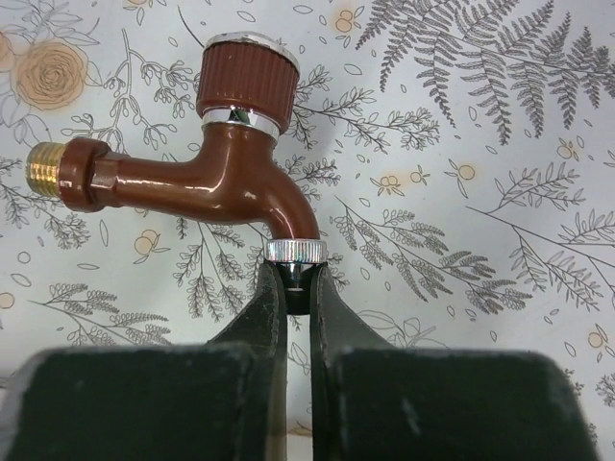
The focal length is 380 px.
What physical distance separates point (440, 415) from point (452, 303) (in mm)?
173

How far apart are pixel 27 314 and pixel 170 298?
7.2cm

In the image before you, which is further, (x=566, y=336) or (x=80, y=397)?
(x=566, y=336)

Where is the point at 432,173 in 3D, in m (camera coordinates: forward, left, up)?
(0.199, -0.067, 0.031)

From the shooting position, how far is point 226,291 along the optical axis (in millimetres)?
189

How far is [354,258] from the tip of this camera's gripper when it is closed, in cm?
5.1

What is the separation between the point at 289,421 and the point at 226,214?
0.281 feet

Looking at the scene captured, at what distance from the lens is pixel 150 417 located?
0.101 feet

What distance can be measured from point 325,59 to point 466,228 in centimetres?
11.9

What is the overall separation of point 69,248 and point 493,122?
233 millimetres

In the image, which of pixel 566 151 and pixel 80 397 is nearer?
pixel 80 397

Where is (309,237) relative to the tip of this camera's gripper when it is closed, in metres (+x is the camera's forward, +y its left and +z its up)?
(-0.012, -0.004, 0.015)

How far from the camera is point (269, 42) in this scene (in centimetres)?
13.3

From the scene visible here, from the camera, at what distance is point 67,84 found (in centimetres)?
20.1

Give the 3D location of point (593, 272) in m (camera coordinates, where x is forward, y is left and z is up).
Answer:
(0.194, -0.150, -0.021)

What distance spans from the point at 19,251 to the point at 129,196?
0.104 metres

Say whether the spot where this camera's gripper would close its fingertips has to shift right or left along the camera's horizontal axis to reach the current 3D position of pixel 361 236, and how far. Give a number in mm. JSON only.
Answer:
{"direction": "right", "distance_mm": 31}

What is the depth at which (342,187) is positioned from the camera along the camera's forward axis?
7.75 inches

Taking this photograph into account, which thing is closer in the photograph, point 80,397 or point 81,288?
point 80,397

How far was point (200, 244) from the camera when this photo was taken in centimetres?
19.2

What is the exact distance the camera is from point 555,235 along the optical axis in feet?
0.643

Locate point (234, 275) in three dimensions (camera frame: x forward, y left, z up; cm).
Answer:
(19.0, 3.6, -2.2)

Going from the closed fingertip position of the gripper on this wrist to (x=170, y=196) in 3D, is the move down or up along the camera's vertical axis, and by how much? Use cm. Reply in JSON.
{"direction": "up", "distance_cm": 3.0}

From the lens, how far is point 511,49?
20.8 cm

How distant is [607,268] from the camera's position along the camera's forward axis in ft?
0.637
